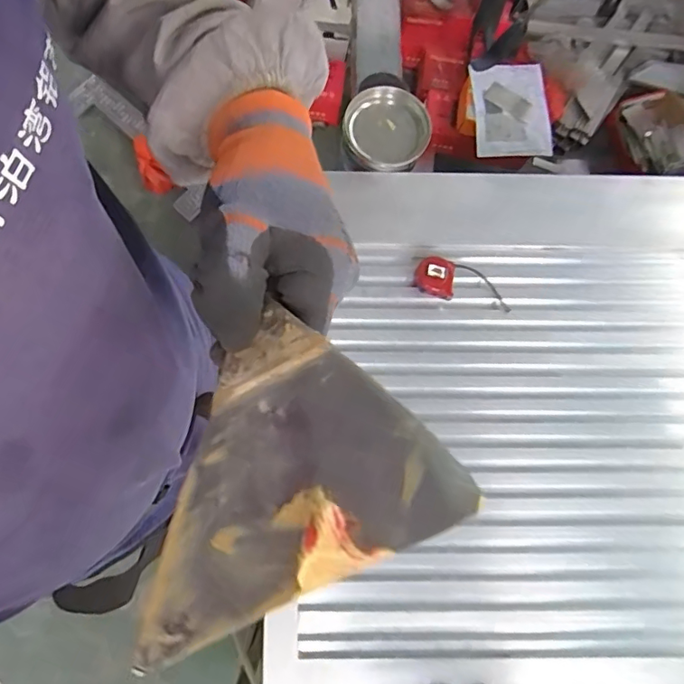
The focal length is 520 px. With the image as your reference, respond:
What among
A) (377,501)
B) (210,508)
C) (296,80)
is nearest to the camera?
(377,501)

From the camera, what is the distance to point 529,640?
0.844 meters

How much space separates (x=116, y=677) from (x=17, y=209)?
130.3 centimetres

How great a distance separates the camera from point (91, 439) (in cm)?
25.6

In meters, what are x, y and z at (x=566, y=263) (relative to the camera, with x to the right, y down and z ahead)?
(0.386, -0.145, 0.950)

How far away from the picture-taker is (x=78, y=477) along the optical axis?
258mm

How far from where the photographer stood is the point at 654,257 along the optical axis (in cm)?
96.8

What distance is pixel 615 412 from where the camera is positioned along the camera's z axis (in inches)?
36.52

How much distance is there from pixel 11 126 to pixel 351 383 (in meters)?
0.155

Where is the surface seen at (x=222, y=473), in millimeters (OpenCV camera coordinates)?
(-46, 48, 196)

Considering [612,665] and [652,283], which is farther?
[652,283]

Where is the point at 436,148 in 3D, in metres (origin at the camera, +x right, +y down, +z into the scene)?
(0.252, -0.541, 1.426)

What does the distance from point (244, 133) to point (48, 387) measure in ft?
0.495

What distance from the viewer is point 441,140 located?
4.616ft

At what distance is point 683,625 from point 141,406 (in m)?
0.943

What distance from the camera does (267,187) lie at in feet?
0.792

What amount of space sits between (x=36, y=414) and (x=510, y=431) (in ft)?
2.622

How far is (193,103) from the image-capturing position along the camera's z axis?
25.6 centimetres

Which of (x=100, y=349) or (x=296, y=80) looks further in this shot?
(x=296, y=80)

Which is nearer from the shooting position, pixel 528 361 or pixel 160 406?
pixel 160 406

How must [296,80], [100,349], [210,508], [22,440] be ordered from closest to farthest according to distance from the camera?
[210,508] → [22,440] → [100,349] → [296,80]

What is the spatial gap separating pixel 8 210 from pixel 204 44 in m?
0.137

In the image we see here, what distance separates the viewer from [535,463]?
0.896 m
